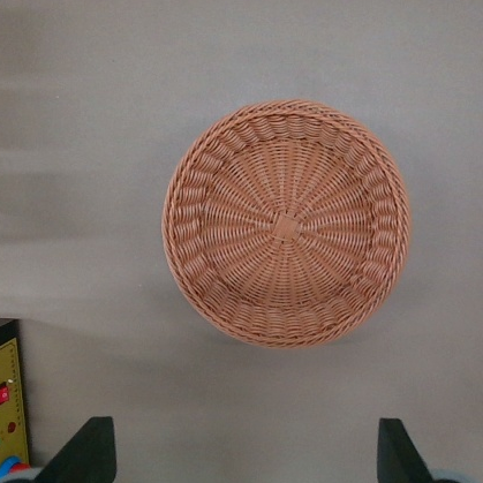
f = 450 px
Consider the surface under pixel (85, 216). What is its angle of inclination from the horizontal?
0°.
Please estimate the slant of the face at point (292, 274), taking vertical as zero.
89°.
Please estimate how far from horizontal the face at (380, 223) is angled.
53°.
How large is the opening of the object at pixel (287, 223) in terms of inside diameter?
10.8 inches.
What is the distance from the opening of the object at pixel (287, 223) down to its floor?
1.7 inches.
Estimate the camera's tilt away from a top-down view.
9°.
